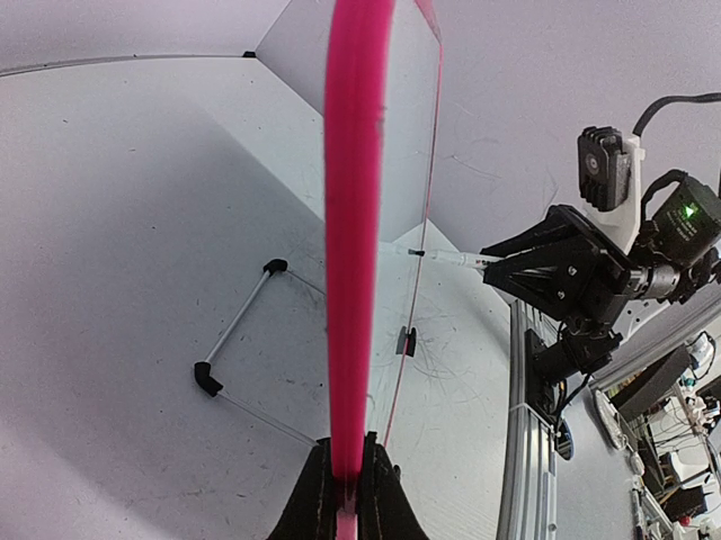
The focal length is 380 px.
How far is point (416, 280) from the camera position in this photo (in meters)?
0.525

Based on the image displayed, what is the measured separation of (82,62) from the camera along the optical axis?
365mm

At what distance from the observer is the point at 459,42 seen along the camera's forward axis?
573 millimetres

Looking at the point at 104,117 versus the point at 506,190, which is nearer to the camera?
the point at 104,117

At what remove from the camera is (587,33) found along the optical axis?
0.483 metres

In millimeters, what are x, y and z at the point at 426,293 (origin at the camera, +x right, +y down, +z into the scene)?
(104, 41, 519)

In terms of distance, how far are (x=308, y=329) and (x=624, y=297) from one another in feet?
0.857

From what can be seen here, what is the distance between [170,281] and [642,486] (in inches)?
40.30

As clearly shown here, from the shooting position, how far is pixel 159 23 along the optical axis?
43.0cm

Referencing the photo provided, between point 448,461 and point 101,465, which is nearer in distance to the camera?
point 101,465

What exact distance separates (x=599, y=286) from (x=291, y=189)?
35.4 centimetres

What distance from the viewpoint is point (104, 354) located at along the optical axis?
8.09 inches

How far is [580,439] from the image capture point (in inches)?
22.35

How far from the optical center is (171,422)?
21.0 centimetres

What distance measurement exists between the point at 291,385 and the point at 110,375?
5.44 inches

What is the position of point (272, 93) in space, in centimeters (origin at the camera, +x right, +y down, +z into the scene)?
(-13.5, -28.9, 60.4)

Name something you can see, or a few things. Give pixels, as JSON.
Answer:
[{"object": "wire stand", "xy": [236, 321]}]
